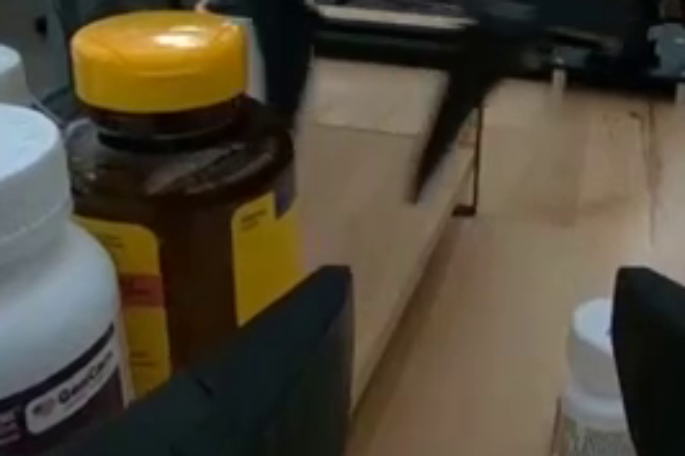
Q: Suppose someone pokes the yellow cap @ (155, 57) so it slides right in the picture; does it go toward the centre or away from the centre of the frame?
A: toward the centre
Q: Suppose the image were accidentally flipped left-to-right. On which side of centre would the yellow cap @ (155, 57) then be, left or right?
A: right
